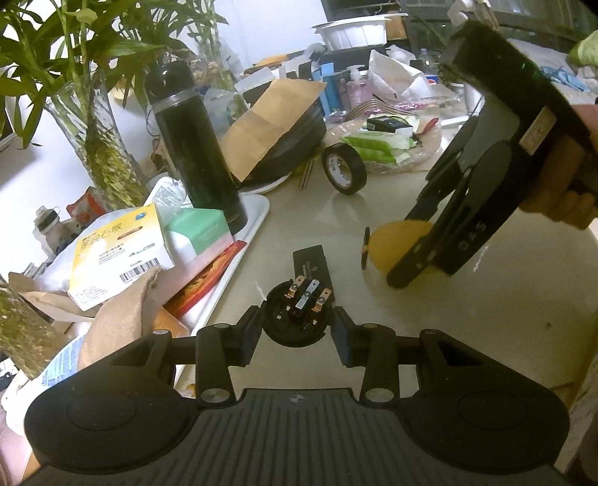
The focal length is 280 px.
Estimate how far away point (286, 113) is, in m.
0.39
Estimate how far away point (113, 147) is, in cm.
30.9
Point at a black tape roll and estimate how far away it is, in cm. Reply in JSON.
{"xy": [343, 164], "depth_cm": 35.0}
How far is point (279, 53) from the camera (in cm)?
115.2
